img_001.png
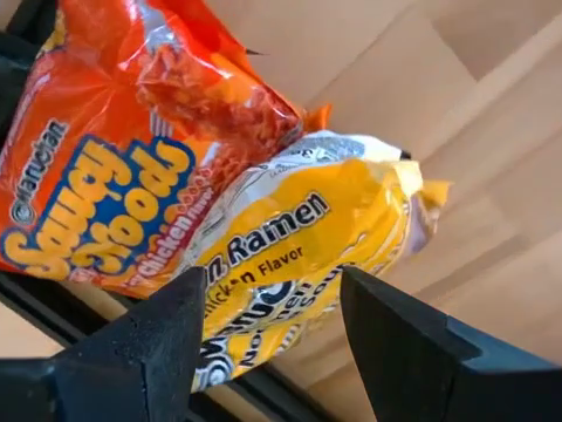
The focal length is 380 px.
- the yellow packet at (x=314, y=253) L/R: Right.
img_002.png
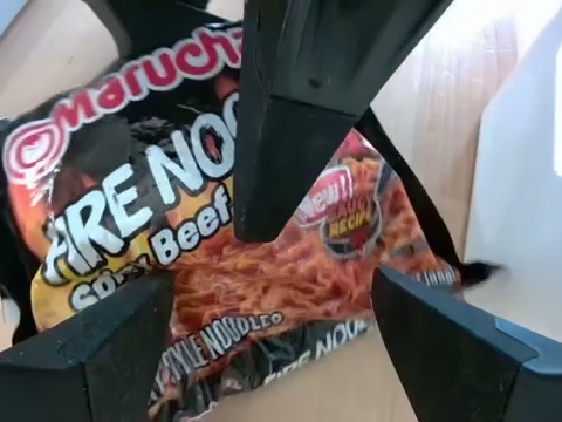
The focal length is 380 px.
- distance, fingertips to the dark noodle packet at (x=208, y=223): 0.025 metres.
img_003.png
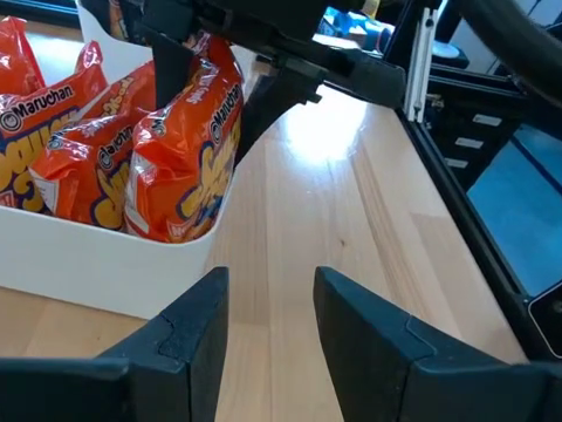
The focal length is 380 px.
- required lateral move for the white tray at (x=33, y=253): Left.
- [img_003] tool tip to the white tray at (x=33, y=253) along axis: 0.084 metres.
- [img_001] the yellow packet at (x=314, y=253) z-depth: 0.121 metres.
